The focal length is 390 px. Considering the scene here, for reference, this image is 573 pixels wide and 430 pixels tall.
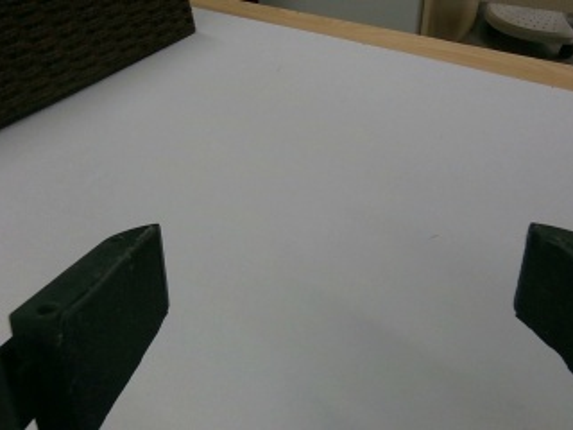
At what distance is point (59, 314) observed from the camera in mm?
60

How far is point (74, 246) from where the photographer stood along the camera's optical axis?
27.2cm

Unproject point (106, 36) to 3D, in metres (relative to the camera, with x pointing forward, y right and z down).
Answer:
(0.431, -0.195, -0.194)

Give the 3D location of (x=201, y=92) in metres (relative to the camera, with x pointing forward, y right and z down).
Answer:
(0.403, -0.087, -0.126)

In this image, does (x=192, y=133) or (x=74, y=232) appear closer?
(x=74, y=232)

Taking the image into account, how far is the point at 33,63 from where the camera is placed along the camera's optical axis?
15.35 inches

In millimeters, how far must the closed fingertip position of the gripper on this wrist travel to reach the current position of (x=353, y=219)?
149

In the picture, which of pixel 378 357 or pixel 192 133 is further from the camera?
pixel 192 133

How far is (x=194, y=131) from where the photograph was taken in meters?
0.353

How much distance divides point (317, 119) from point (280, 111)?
0.127ft

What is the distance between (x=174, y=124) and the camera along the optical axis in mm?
367

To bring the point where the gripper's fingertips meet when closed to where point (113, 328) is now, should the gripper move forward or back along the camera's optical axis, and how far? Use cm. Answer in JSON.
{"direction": "back", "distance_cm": 4.0}

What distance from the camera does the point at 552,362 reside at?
0.179 meters

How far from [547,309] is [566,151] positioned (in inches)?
10.04

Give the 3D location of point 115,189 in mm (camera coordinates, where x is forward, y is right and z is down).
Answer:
(310, -133, -20)

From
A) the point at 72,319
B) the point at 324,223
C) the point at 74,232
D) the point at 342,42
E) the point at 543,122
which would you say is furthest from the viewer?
the point at 342,42

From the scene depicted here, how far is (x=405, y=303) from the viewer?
0.690 ft

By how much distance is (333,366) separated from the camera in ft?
0.630

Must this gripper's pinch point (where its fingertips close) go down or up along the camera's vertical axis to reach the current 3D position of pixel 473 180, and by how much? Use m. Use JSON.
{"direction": "up", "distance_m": 0.031}

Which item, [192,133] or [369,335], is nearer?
[369,335]

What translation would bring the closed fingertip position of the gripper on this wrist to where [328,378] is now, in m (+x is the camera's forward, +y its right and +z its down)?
(0.077, 0.006, 0.073)

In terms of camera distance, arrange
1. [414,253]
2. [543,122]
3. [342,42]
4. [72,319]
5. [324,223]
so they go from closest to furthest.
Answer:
[72,319] < [414,253] < [324,223] < [543,122] < [342,42]

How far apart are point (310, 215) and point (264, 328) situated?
0.086 meters

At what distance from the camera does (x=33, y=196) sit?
0.316m

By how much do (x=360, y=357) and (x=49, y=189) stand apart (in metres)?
0.276

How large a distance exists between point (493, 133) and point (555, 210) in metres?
0.088

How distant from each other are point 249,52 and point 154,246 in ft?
1.374
